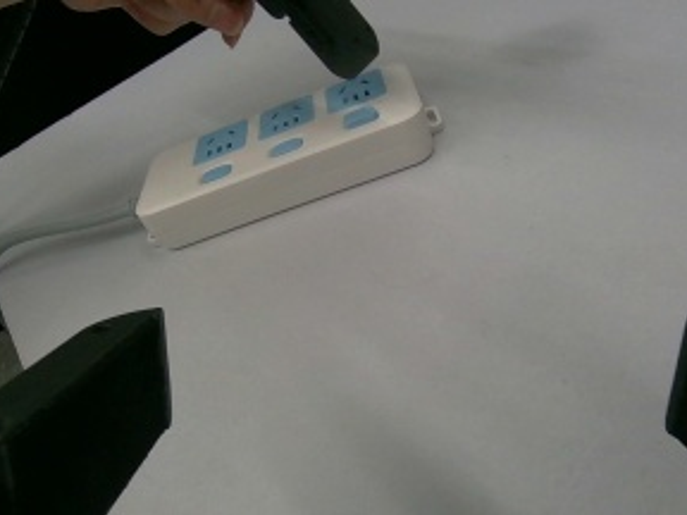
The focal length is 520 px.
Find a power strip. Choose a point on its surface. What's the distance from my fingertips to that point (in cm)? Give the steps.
Where the fingertips would meet: at (405, 316), depth ≈ 11.2 cm
Power strip: at (349, 134), depth ≈ 26.3 cm
Forward = object depth - fingertip depth = 26.3 - 11.2 = 15.1 cm
Right of the fingertips ≈ -1.6 cm
Down from the fingertips ≈ -8.3 cm
Distance = √(forward² + right² + down²) = √(15.1² + (-1.6)² + (-8.3)²) = 17.3 cm
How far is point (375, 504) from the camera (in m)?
0.165
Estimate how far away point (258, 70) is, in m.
0.446
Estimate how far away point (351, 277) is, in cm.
23.6
